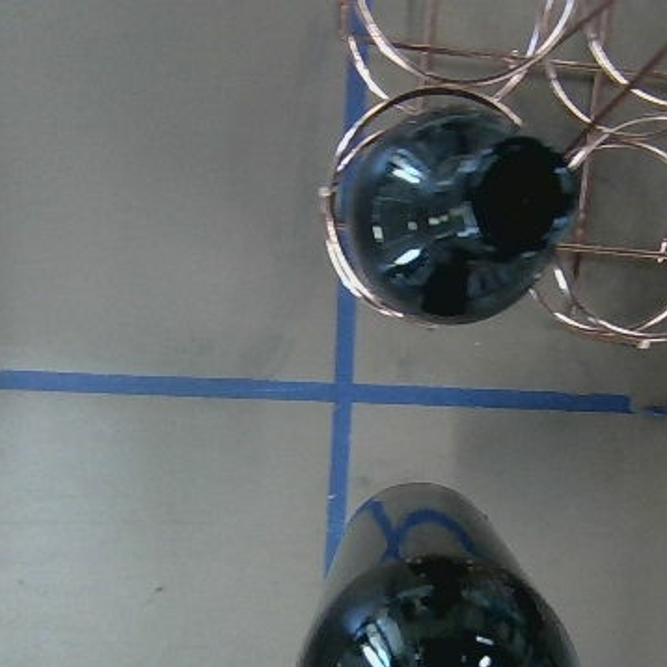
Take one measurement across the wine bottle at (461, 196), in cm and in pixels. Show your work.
Actual size ~ 7.0 cm
Opposite edges: (388, 307), (510, 124)
Size in the image = sqrt((510 - 388)**2 + (307 - 124)**2) = 220 px
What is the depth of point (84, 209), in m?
0.428
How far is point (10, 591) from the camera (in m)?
0.456
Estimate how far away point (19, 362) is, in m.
0.437
